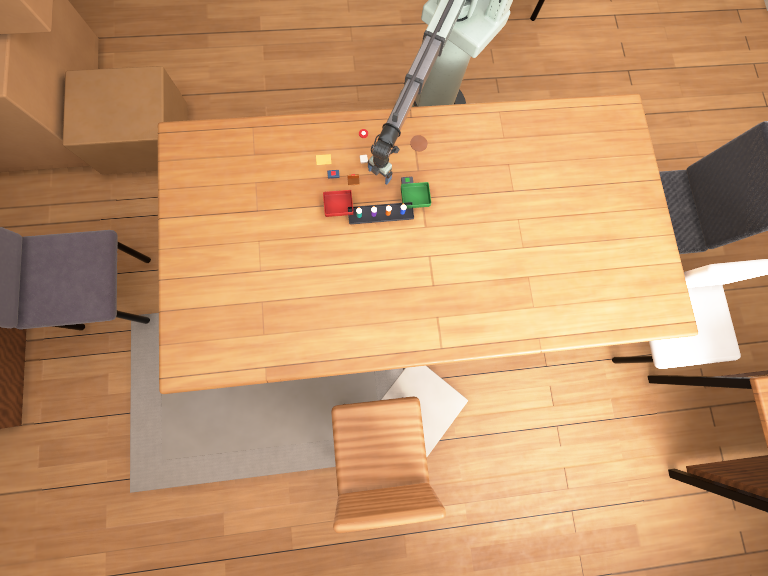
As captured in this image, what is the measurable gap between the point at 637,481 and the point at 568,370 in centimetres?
75.2

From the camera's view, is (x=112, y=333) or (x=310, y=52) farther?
(x=310, y=52)

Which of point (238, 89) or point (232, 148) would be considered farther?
point (238, 89)

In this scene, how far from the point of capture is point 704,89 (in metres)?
3.031

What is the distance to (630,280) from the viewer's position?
1.908 meters

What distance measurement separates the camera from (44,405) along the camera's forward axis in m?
2.362

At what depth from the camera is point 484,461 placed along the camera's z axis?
2.445 m

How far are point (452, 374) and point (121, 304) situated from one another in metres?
2.061

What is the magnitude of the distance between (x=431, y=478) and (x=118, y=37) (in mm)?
3564

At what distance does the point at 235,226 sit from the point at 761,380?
97.98 inches

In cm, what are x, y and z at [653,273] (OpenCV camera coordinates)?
(125.9, -6.8, 192.1)

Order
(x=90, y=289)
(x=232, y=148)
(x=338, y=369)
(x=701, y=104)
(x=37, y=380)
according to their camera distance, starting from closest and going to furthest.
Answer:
1. (x=338, y=369)
2. (x=232, y=148)
3. (x=90, y=289)
4. (x=37, y=380)
5. (x=701, y=104)

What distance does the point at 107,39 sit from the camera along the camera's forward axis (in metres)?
2.825

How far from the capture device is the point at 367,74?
2891 millimetres

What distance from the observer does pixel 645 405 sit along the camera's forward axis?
256.4 centimetres

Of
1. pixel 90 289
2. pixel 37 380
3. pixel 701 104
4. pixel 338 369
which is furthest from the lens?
pixel 701 104

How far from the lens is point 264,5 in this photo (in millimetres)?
2948

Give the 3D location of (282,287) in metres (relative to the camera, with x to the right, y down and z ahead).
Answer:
(-0.446, -0.002, 1.807)

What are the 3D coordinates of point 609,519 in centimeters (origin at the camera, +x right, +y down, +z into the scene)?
(133.0, 136.5, 242.4)

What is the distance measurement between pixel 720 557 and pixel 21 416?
4135 millimetres

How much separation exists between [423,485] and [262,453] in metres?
0.990

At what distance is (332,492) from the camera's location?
2364 mm

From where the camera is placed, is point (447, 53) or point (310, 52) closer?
point (447, 53)
